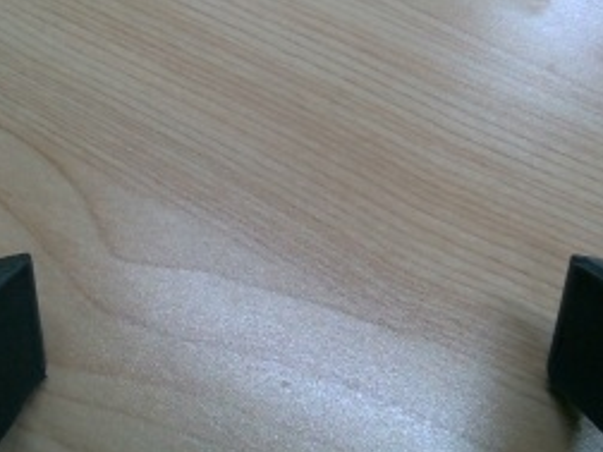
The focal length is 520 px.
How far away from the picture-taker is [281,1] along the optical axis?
0.143 meters

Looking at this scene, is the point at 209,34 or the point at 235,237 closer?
the point at 235,237

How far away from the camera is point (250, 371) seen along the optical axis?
9.5cm

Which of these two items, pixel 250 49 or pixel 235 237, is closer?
pixel 235 237

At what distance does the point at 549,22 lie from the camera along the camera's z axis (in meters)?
0.146

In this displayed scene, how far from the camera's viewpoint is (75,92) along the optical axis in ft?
0.402

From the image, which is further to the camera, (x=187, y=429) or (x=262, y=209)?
(x=262, y=209)

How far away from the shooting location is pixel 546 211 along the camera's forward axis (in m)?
0.117

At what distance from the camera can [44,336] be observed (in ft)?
0.309

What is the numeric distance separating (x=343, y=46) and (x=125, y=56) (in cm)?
5.5

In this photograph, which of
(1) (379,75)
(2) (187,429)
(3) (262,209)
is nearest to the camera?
(2) (187,429)

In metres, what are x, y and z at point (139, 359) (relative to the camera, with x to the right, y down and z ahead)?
(-0.030, 0.025, 0.094)

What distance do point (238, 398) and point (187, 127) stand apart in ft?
0.205

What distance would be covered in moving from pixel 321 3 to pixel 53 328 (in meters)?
0.107

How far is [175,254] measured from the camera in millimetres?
105

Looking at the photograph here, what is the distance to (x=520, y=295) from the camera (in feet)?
0.353

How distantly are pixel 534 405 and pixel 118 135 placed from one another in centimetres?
10.2

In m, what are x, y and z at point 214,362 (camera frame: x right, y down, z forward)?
(-0.016, 0.025, 0.095)

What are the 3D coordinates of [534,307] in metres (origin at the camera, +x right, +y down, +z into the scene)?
(0.045, 0.016, 0.107)

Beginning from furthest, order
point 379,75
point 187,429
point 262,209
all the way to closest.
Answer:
point 379,75
point 262,209
point 187,429

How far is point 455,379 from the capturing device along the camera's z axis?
98 millimetres

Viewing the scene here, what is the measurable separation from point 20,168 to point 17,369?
0.056 meters

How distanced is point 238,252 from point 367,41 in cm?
6.8
